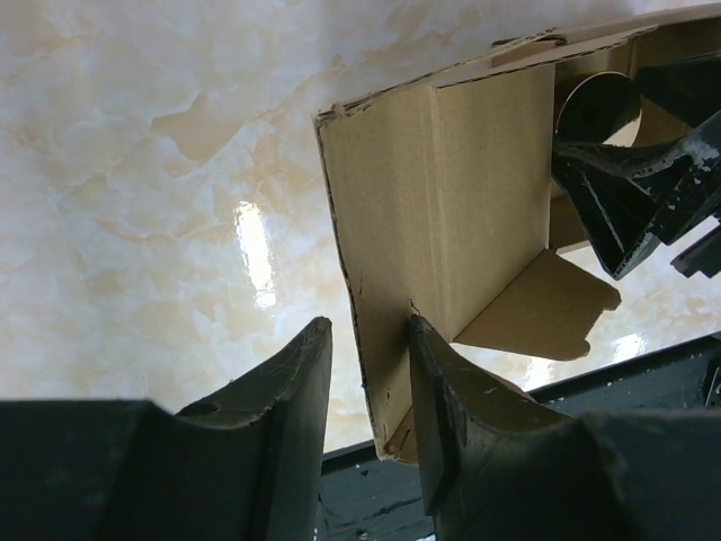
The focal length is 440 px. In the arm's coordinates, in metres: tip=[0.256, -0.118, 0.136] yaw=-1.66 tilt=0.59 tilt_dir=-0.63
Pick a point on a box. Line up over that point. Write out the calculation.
Box: pixel (446, 205)
Where the gripper would land: (369, 327)
Error right in the image ≈ 0.033 m
Error up in the image ≈ 0.037 m
Image right, in the arm's axes = (cos(yaw), sin(yaw)) = (cos(-1.66), sin(-1.66)) = (-0.089, -0.996)
Image up, in the arm's axes = (-sin(yaw), cos(yaw)) = (0.996, -0.089)
Move = error right · image right + error up · image up = 0.033 · (-0.089, -0.996) + 0.037 · (0.996, -0.089) = (0.034, -0.036) m
Target = tip + move = (0.256, -0.118) + (0.034, -0.036) = (0.290, -0.154) m
Length of the move = √(0.034² + (-0.036)²) = 0.050 m
Lined up before the move (within 0.02 m)? 0.050 ≥ 0.02, so no
